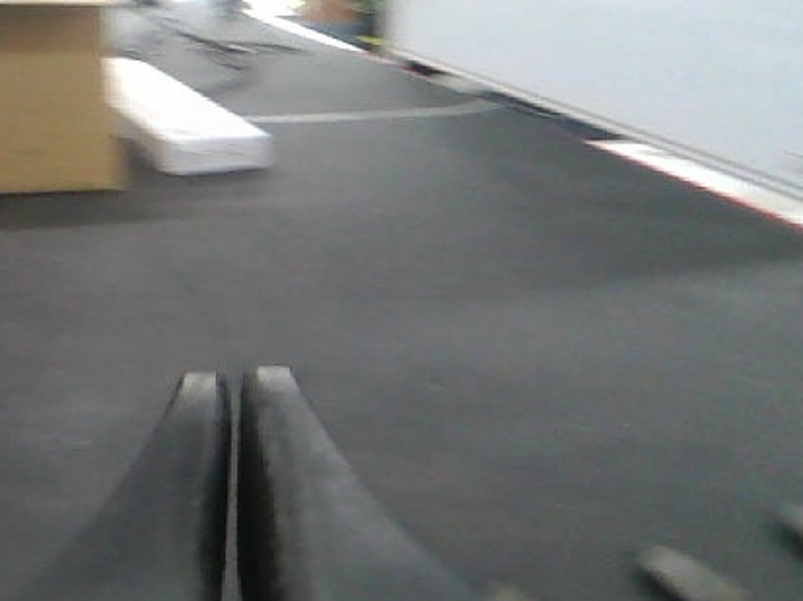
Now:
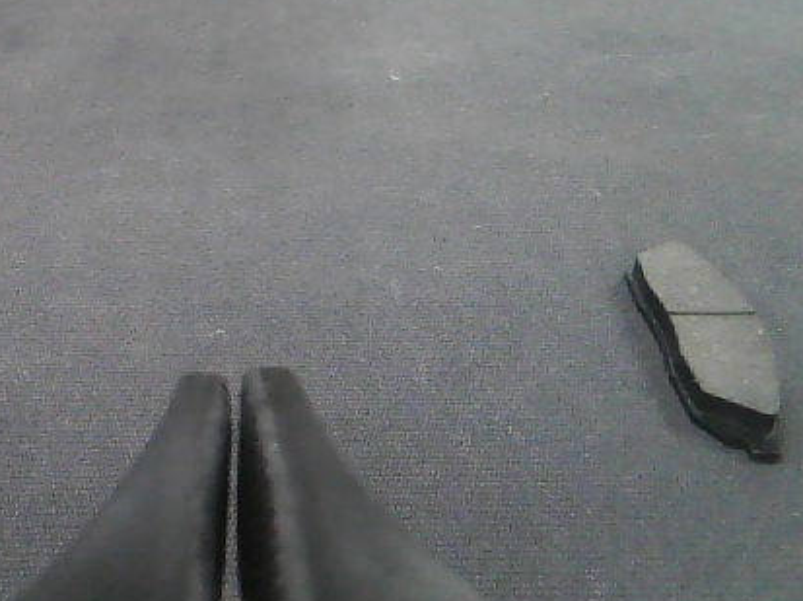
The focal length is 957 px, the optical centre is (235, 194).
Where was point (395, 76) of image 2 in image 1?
[78, 438]
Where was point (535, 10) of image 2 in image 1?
[194, 346]
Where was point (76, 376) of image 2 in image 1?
out of view
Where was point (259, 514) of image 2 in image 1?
on the gripper
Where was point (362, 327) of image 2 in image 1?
out of view
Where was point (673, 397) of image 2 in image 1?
out of view
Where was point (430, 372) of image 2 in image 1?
out of view
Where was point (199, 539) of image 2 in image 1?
on the gripper
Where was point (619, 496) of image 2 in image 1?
out of view
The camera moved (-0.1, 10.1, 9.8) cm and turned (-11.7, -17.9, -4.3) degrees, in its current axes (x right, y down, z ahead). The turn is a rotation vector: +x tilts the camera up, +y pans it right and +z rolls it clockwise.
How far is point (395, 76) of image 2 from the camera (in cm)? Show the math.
Match in image 1: (78, 438)
Lens distortion: small
With the camera's turn undone = (78, 438) rotated by (11.7, 17.9, 4.3) degrees = (370, 235)
Parallax in y = 235 − 76 = 159 px
Pixels from centre = 235 − 194 = 41 px
Depth = (focal length × move down − pixels from centre × move ahead) ÷ parallax = (957 × 10.1 − 41 × 9.8) ÷ 159 = (9665.7 − 401.8) ÷ 159 = 9263.9 ÷ 159 = 58.3 cm
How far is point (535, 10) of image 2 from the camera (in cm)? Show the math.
Match in image 1: (194, 346)
Lens distortion: small
With the camera's turn undone = (194, 346) rotated by (11.7, 17.9, 4.3) degrees = (495, 158)
Parallax in y = 158 − 10 = 148 px
Pixels from centre = 158 − 194 = -36 px
Depth = (focal length × move down − pixels from centre × move ahead) ÷ parallax = (957 × 10.1 − (-36) × 9.8) ÷ 148 = (9665.7 − (-352.8)) ÷ 148 = 10018.5 ÷ 148 = 67.7 cm
